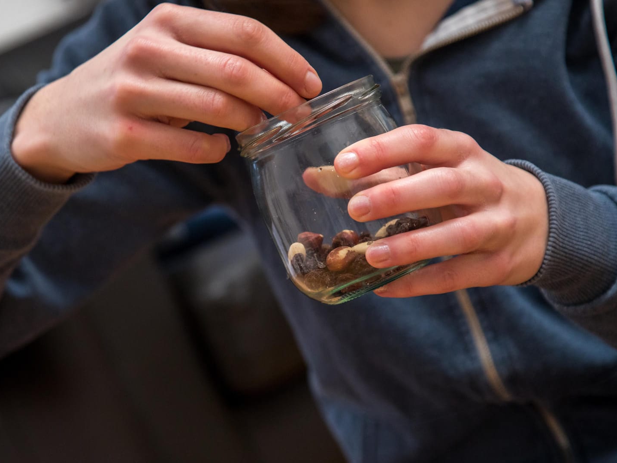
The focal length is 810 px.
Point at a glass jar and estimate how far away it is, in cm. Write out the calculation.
Pixel: (325, 193)
Endpoints: (310, 101), (343, 301)
Apparent size = √((343 - 310)² + (301 - 101)²) = 203 px
Physical size ≈ 11.0 cm
Depth = focal length · physical size / apparent size = 810 · 11.0 / 203 = 43.9 cm
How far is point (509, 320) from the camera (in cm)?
59.2
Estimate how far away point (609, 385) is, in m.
0.607
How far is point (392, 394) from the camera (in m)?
0.647
